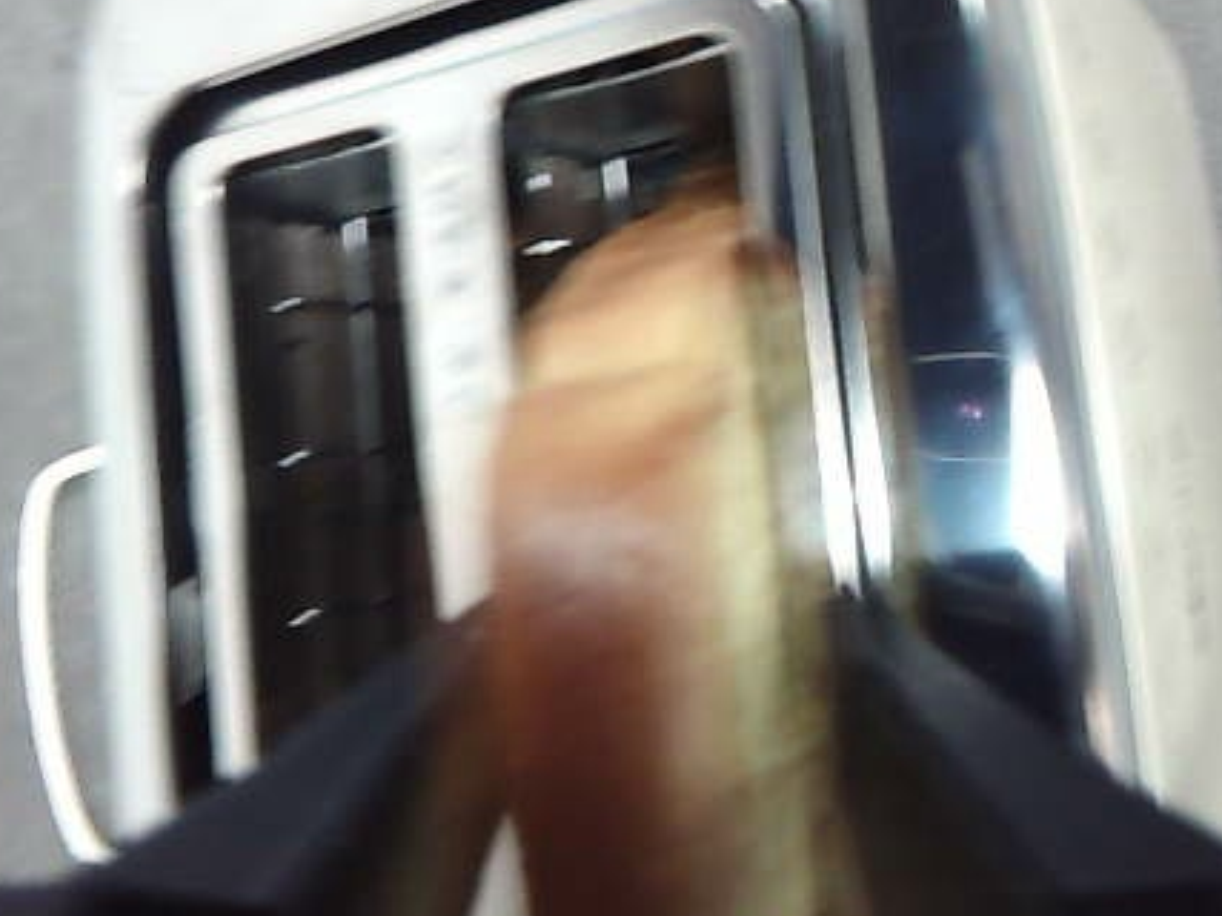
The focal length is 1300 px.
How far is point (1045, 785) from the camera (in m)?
0.089
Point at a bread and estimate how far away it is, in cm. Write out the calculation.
Location: (659, 654)
Edges: (492, 662), (819, 621)
Size in pixels = sqrt((819 - 492)^2 + (662 - 621)^2) = 330 px
Actual size: about 3.1 cm
Depth = focal length * actual size / size in pixels = 1300 * 3.1 / 330 = 12.2 cm
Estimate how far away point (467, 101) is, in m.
0.180
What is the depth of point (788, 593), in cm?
12.0
